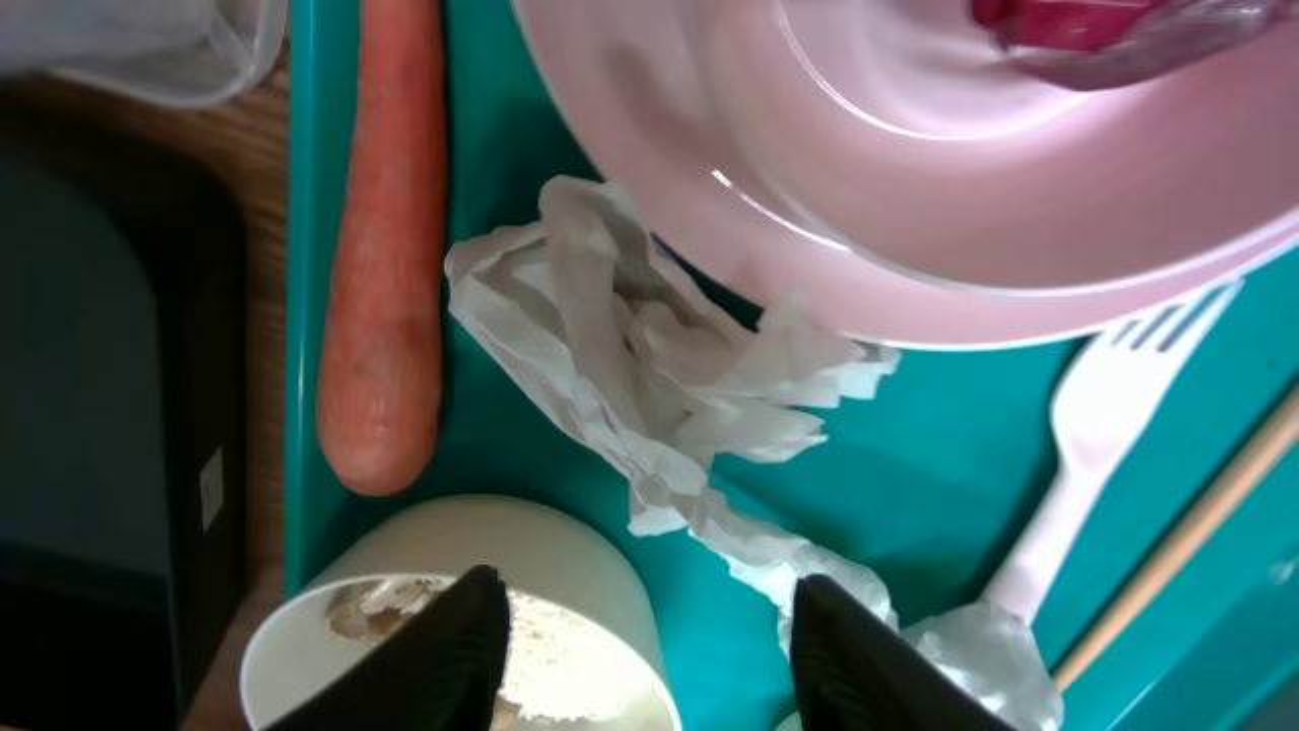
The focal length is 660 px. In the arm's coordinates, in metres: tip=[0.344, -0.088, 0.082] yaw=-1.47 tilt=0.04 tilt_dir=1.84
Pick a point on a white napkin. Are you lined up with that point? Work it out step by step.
White napkin: pixel (605, 376)
Where the gripper would land: (655, 433)
Offset right in the image ~ -0.011 m
Offset up in the image ~ 0.011 m
Image right, in the arm's axes = (cos(yaw), sin(yaw)) = (cos(-1.47), sin(-1.47)) = (0.101, -0.995)
Image up, in the arm's axes = (-sin(yaw), cos(yaw)) = (0.995, 0.101)
Move = offset right * image right + offset up * image up = -0.011 * (0.101, -0.995) + 0.011 * (0.995, 0.101) = (0.010, 0.012) m
New position = tip + move = (0.344, -0.088) + (0.010, 0.012) = (0.354, -0.076) m
Length of the move = sqrt(0.010**2 + 0.012**2) = 0.016 m
Lined up (within 0.02 m)? 0.016 < 0.02, so yes
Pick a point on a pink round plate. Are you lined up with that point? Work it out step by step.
Pink round plate: pixel (611, 49)
Where the gripper would land: (655, 433)
Offset right in the image ~ -0.011 m
Offset up in the image ~ 0.071 m
Image right, in the arm's axes = (cos(yaw), sin(yaw)) = (cos(-1.47), sin(-1.47)) = (0.101, -0.995)
Image up, in the arm's axes = (-sin(yaw), cos(yaw)) = (0.995, 0.101)
Move = offset right * image right + offset up * image up = -0.011 * (0.101, -0.995) + 0.071 * (0.995, 0.101) = (0.070, 0.018) m
New position = tip + move = (0.344, -0.088) + (0.070, 0.018) = (0.414, -0.070) m
Length of the move = sqrt(0.070**2 + 0.018**2) = 0.072 m
Lined up (within 0.02 m)? 0.072 >= 0.02, so no
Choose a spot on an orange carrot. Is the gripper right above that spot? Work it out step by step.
Orange carrot: pixel (380, 352)
Where the gripper would land: (655, 433)
Offset right in the image ~ -0.063 m
Offset up in the image ~ 0.009 m
Image right, in the arm's axes = (cos(yaw), sin(yaw)) = (cos(-1.47), sin(-1.47)) = (0.101, -0.995)
Image up, in the arm's axes = (-sin(yaw), cos(yaw)) = (0.995, 0.101)
Move = offset right * image right + offset up * image up = -0.063 * (0.101, -0.995) + 0.009 * (0.995, 0.101) = (0.003, 0.064) m
New position = tip + move = (0.344, -0.088) + (0.003, 0.064) = (0.347, -0.024) m
Length of the move = sqrt(0.003**2 + 0.064**2) = 0.064 m
Lined up (within 0.02 m)? 0.064 >= 0.02, so no
